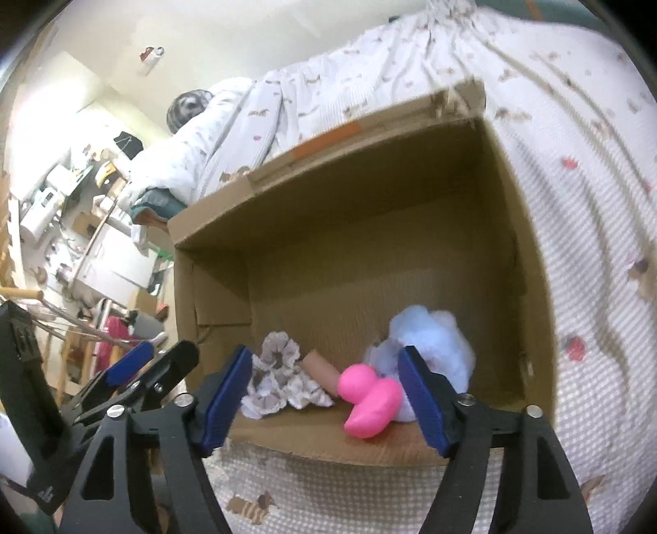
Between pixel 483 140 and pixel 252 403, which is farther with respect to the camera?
pixel 252 403

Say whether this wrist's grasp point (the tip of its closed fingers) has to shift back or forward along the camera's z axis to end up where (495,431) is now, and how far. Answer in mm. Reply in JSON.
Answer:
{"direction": "back", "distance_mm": 70}

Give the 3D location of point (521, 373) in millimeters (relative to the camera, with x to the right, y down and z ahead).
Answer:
(142, 64, 135)

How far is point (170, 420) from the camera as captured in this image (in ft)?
0.200

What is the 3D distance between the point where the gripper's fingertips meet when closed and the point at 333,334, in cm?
11.3

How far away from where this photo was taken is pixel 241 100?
2.539 ft

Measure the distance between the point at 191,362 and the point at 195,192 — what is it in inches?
22.09

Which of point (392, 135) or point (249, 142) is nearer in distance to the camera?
point (392, 135)

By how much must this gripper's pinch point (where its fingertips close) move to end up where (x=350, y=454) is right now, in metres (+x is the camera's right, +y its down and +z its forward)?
(0.013, 0.070, 0.003)

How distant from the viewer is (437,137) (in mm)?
120

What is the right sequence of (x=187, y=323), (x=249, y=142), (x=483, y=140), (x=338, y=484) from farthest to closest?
(x=249, y=142), (x=187, y=323), (x=338, y=484), (x=483, y=140)

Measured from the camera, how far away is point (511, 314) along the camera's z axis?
0.154m

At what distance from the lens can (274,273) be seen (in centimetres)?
28.6

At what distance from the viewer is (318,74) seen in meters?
0.696

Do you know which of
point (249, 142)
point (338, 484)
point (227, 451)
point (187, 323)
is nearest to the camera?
point (338, 484)

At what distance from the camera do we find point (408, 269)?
21.3 cm

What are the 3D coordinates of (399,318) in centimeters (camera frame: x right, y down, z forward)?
(5.4, 2.5, 18.0)

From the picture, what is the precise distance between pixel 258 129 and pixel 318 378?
0.692 metres

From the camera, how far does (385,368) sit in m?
0.189

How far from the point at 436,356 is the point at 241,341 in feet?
0.711

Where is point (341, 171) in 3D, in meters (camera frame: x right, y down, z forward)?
(0.010, -0.074, 0.154)

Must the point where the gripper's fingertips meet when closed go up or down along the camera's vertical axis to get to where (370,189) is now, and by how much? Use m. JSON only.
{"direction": "up", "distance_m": 0.108}

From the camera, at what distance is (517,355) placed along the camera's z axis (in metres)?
0.146

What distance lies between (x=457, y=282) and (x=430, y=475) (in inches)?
6.34

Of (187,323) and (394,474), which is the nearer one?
(394,474)

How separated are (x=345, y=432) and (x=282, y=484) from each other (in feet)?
0.412

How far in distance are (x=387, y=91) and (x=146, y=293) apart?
235.4cm
